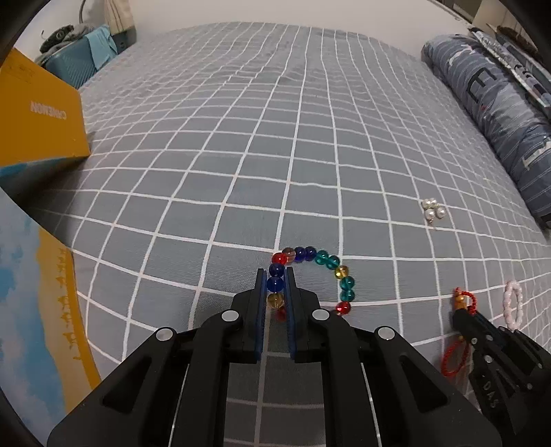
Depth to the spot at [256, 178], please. 19.4cm
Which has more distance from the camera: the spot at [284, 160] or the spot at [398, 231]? The spot at [284, 160]
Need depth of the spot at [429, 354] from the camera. 11.0cm
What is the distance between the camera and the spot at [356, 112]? 29.5cm
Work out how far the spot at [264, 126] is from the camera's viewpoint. 24.6cm
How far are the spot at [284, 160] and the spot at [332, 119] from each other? 12.9cm
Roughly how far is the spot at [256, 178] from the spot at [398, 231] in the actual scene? 14.2cm
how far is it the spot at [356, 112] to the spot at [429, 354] 34.3cm
